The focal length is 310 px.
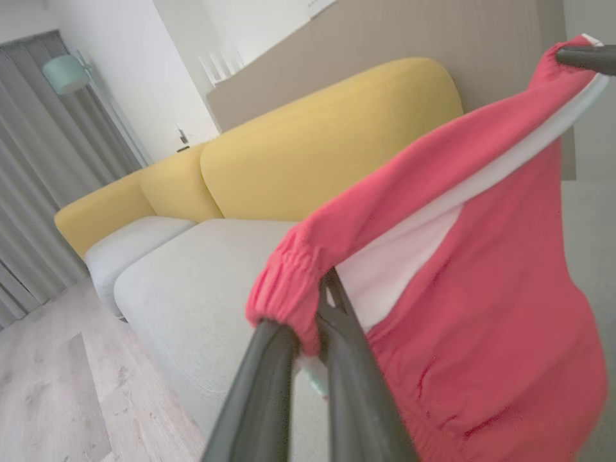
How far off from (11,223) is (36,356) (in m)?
1.54

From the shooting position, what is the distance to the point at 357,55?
3.254 ft

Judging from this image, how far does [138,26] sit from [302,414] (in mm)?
2201

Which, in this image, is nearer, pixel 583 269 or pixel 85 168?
pixel 583 269

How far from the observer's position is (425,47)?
2.754 feet

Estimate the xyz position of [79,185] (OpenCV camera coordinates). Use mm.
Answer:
(-2193, -443, 2979)

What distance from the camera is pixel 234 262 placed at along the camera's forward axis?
2.888 ft

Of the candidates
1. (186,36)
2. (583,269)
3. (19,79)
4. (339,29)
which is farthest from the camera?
(19,79)

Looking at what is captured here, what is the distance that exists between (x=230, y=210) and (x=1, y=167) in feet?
8.42

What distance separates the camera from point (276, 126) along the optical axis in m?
1.00

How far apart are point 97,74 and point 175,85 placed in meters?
1.42

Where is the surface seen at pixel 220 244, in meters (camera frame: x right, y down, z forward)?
(-0.303, 0.046, 1.086)

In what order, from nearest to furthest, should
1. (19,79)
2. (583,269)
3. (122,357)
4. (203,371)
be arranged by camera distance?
(583,269) → (203,371) → (122,357) → (19,79)

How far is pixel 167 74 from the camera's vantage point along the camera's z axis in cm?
185.0

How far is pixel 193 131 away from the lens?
2.02 meters

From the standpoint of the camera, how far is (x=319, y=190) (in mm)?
949

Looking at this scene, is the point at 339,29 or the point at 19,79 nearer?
the point at 339,29

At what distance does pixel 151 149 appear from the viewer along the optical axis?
2808mm

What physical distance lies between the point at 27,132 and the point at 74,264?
49.19 inches

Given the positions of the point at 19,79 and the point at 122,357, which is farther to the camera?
the point at 19,79

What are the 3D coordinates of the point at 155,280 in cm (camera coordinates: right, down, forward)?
(-50.7, 16.4, 103.1)

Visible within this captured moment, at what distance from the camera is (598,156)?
2.911 ft

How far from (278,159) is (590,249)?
0.81 m
